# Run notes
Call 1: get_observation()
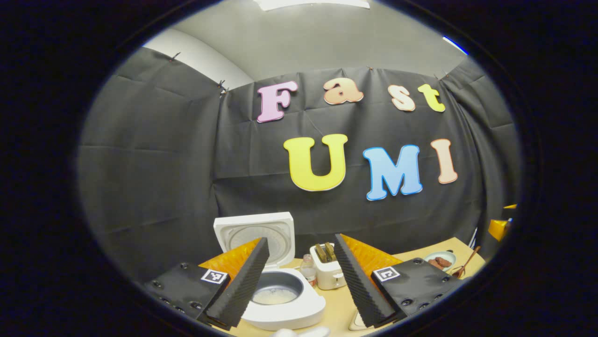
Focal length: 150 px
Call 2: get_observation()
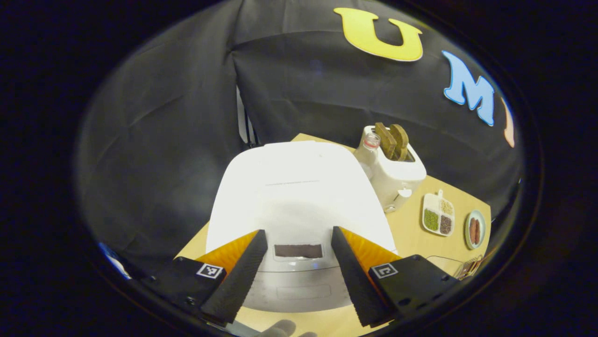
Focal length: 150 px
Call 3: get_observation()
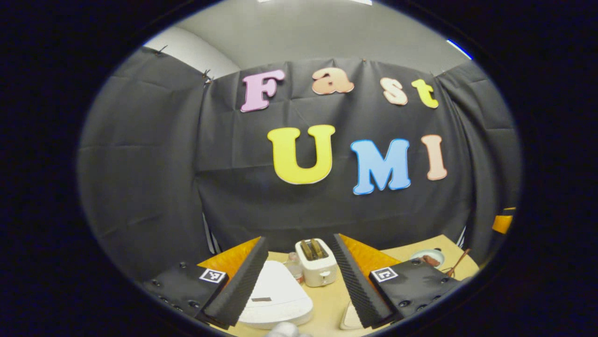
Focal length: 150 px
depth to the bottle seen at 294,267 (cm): 46.0
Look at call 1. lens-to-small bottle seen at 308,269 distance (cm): 45.7
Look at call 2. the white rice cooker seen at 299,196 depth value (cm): 20.9
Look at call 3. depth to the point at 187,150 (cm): 76.3
